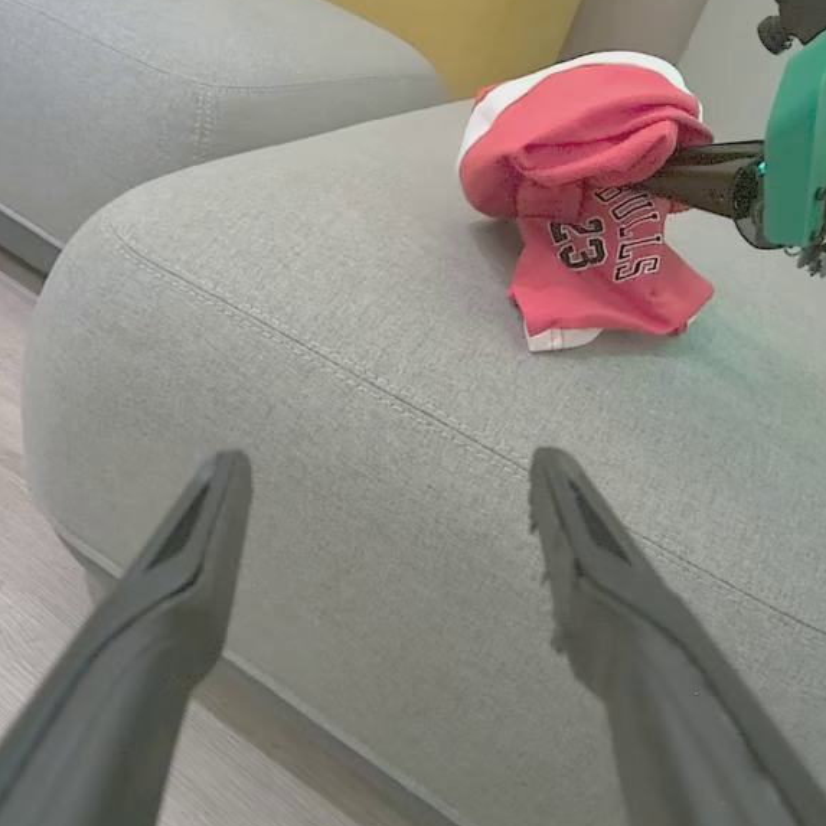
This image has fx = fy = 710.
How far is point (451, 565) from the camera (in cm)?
34.2
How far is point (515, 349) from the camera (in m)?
0.378
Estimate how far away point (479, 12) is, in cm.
105.2
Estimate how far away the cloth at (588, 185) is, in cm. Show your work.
Physical size ≈ 15.0 cm
Endpoints: (572, 59), (607, 328)
Apparent size = √((607 − 572)² + (328 − 59)²) = 271 px
Depth = focal length × physical size / apparent size = 710 × 15.0 / 271 = 39.3 cm
